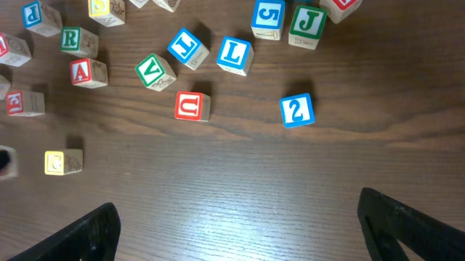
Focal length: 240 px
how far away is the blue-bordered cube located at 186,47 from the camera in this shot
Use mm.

around 256 millimetres

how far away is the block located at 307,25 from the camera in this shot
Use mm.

around 228 millimetres

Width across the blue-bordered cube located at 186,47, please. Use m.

around 0.039 metres

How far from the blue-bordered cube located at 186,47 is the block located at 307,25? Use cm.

around 12.6 centimetres

